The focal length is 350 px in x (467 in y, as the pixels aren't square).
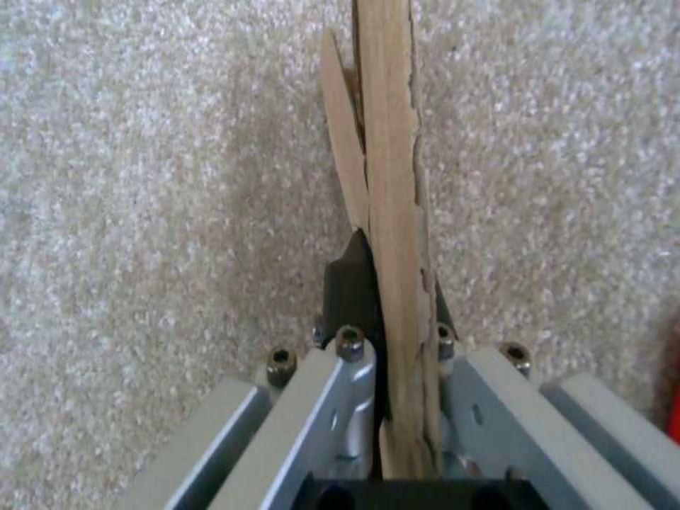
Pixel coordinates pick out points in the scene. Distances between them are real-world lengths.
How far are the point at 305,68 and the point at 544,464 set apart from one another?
0.184 meters

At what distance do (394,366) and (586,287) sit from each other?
13.4 centimetres

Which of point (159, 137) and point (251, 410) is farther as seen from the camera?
point (159, 137)

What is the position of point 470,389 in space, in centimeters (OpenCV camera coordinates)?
(3.2, 2.5, 8.4)

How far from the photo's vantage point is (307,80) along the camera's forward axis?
0.647 ft

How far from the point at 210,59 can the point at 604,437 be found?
0.734 feet

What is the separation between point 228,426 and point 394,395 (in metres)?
0.047

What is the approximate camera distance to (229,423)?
7.2 cm

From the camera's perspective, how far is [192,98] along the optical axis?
0.686 feet

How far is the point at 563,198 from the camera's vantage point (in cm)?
18.0

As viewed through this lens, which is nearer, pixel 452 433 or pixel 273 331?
pixel 452 433

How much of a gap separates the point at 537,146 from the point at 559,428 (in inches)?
5.80

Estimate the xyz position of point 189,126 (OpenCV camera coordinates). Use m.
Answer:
(-0.093, -0.059, 0.210)

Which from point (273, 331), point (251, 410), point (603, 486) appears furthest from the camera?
point (273, 331)

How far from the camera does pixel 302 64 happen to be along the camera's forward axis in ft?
0.654

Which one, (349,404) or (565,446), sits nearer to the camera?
(565,446)

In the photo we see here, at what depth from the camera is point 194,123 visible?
0.209 meters

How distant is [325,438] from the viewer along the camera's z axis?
0.077 metres

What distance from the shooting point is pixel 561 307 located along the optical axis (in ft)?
0.579

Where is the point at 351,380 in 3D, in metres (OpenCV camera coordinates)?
(0.003, 0.024, 0.089)

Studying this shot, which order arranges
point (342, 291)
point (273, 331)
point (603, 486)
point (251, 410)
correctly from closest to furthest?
point (603, 486) → point (251, 410) → point (342, 291) → point (273, 331)

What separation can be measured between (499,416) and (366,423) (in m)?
0.034

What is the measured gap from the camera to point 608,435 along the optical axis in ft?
0.221
